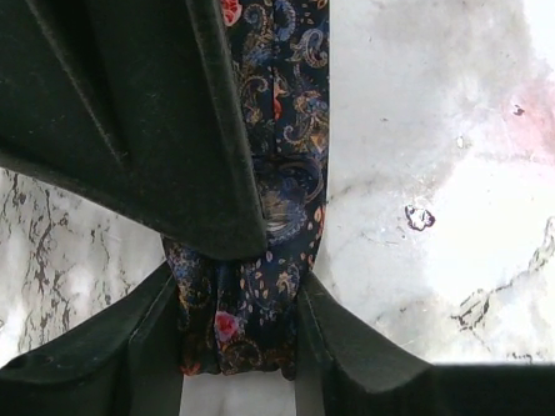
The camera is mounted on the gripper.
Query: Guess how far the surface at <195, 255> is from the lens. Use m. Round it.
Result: Its depth is about 0.13 m.
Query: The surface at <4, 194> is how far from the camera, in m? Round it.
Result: Maybe 0.16 m.
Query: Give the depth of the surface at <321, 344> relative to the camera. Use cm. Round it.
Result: It's roughly 9 cm from the lens.
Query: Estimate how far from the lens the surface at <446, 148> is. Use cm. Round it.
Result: 16 cm or so.
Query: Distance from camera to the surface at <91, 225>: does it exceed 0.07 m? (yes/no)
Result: yes
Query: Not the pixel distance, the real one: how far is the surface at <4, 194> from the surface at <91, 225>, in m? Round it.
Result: It comes to 0.03 m.
